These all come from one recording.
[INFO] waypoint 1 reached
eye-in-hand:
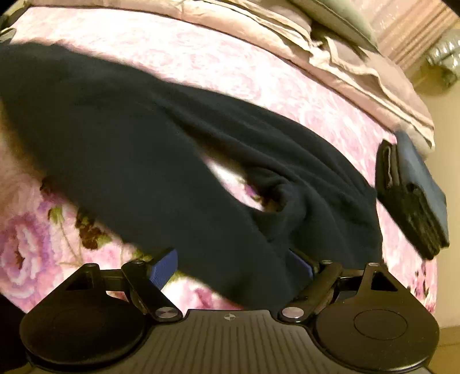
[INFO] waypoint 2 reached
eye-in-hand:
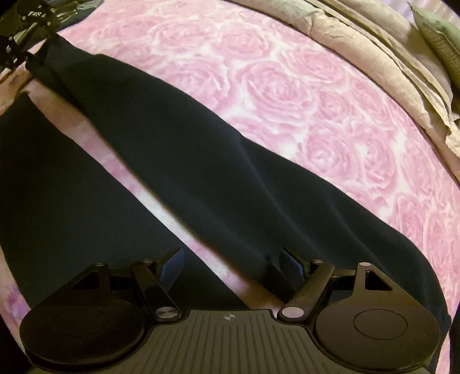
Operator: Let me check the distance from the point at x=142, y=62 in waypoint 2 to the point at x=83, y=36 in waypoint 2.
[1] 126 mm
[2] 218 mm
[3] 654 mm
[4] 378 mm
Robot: 2
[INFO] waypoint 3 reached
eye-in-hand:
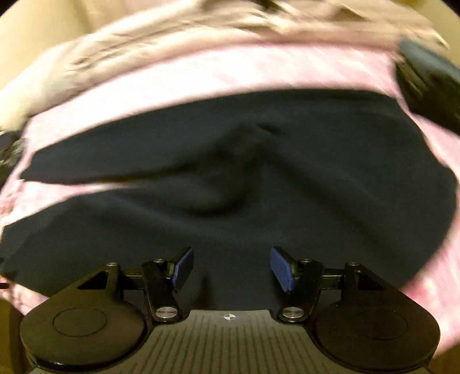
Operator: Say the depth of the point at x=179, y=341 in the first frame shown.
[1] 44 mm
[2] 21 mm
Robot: 1
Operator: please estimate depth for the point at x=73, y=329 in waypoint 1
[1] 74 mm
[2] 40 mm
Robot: 2
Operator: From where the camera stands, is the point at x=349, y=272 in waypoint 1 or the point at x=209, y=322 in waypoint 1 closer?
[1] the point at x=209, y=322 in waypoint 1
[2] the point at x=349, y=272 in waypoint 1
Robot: 1
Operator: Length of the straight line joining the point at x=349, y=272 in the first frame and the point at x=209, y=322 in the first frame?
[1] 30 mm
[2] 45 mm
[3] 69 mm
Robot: 3
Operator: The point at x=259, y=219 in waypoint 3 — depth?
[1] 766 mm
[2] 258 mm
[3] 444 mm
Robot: 2
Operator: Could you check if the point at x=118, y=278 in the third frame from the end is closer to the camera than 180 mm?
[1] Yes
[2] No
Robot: 1
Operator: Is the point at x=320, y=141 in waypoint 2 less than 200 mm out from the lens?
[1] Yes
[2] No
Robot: 2
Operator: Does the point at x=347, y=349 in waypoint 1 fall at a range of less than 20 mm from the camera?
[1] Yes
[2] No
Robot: 2
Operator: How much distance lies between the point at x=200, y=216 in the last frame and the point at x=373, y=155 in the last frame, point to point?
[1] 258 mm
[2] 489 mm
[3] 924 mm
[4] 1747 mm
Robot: 1
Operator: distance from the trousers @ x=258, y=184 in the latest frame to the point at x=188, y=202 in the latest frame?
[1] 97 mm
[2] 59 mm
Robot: 1
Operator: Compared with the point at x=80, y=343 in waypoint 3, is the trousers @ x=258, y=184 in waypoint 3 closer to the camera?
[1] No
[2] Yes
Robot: 1
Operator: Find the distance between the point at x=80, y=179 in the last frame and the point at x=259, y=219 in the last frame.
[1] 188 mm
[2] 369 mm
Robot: 2
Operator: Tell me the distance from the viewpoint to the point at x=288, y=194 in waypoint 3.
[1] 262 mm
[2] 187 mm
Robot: 1
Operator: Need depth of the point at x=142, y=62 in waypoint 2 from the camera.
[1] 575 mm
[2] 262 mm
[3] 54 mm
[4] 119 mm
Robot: 2
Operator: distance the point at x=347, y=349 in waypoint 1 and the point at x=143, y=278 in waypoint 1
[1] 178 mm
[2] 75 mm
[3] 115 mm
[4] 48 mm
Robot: 2
